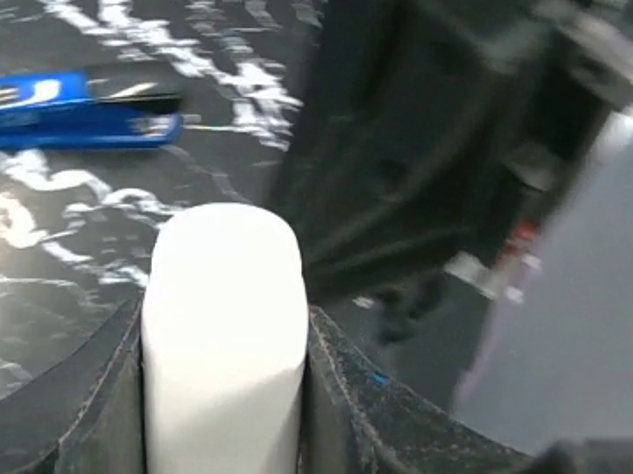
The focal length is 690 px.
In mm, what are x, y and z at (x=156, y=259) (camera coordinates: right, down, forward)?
(-27, 4, 116)

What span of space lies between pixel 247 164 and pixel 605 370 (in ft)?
1.128

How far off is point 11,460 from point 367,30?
0.114 meters

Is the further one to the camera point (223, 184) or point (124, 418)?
point (223, 184)

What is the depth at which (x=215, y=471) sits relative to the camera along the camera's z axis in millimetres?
118

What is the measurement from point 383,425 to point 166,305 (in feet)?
0.141

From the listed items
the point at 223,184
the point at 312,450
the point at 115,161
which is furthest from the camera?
the point at 223,184

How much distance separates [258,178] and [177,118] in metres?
0.072

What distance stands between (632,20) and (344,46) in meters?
0.056

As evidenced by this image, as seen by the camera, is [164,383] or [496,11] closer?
[164,383]

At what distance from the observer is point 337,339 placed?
120 mm

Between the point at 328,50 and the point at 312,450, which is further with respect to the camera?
the point at 328,50

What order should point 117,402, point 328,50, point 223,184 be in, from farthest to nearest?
point 223,184 > point 328,50 > point 117,402

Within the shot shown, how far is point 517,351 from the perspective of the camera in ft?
1.836

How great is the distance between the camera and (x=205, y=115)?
1.623 ft

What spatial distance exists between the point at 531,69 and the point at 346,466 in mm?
86

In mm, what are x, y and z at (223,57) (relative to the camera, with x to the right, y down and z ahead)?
(-71, -136, 518)

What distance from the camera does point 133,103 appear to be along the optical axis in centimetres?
41.2

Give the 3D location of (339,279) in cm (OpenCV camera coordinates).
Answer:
(0.6, 1.2, 19.4)

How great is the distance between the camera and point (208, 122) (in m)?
0.494

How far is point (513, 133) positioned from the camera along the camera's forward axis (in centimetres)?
15.7

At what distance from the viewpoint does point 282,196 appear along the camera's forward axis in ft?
0.594

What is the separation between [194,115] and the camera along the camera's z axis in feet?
1.609
